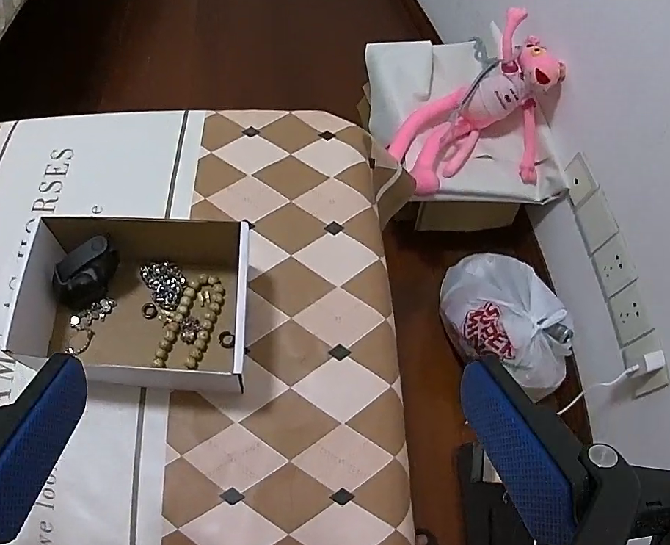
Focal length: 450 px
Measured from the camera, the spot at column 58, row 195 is 39.8 centimetres away.
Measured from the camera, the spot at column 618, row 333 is 67.2 centimetres away.
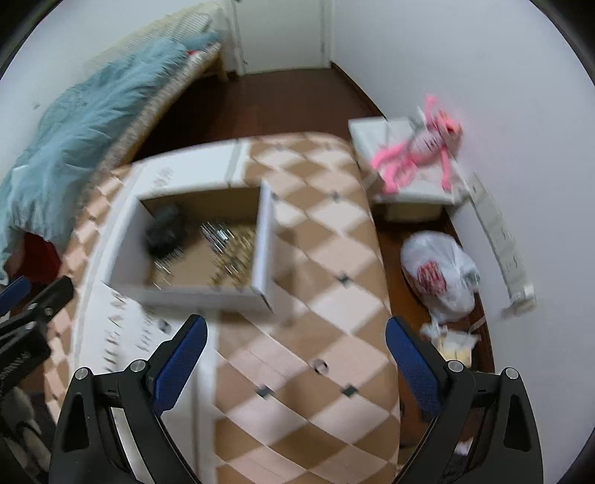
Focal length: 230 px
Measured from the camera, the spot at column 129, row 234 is 22.2 centimetres away.
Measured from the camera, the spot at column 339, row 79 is 157.9 centimetres away.
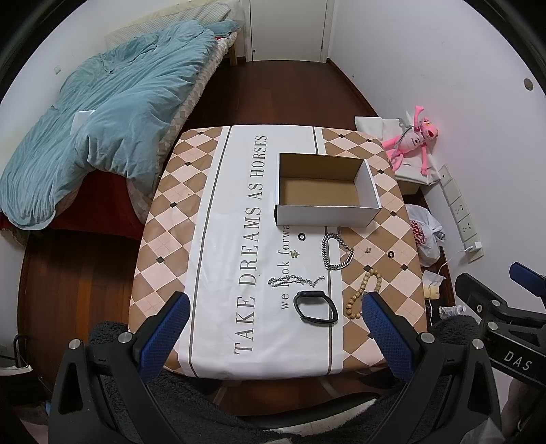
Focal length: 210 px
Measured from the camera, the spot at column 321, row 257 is 35.8 centimetres away.
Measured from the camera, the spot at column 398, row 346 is 6.7 centimetres away.
